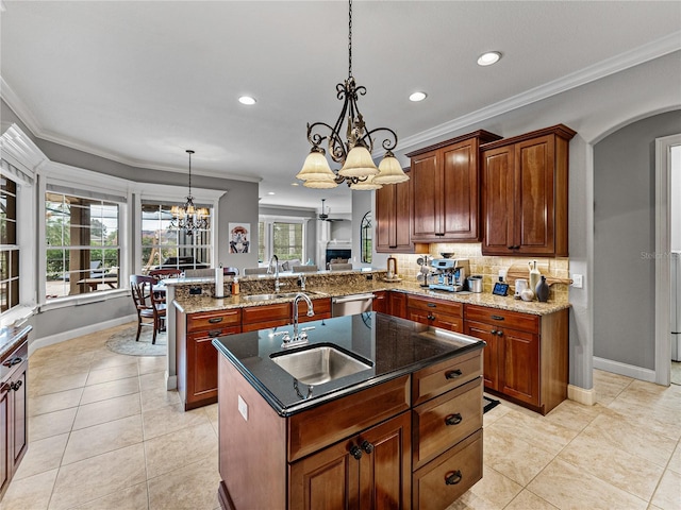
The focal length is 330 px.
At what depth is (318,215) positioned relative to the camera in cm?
1227

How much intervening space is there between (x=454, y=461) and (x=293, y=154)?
4.85 metres

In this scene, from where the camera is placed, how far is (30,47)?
253 centimetres

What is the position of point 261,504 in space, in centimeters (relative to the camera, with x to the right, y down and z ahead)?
(-32, 100, 132)

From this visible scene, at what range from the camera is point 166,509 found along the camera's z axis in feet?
5.93

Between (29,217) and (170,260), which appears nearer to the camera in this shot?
(29,217)

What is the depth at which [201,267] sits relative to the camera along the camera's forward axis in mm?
6875

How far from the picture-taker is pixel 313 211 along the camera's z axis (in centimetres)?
1246

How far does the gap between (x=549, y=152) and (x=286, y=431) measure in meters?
3.08

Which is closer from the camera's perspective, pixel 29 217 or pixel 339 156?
pixel 339 156

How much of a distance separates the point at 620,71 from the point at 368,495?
358 centimetres

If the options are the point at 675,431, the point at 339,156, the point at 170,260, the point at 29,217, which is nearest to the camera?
the point at 339,156

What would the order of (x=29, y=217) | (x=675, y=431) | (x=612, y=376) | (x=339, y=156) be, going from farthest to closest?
(x=29, y=217), (x=612, y=376), (x=675, y=431), (x=339, y=156)

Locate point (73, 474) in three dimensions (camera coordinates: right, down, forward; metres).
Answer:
(-1.69, 1.39, 2.08)

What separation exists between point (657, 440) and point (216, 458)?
3.15 metres

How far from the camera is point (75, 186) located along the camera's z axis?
199 inches

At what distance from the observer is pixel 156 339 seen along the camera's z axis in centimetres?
495

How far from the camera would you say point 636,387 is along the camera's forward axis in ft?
10.7

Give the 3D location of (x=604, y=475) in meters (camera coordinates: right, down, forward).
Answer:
(1.64, 1.37, 2.04)

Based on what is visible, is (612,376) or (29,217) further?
(29,217)

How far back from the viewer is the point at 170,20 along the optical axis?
2.20m

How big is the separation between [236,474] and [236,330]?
4.78 feet

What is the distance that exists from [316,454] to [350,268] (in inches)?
161
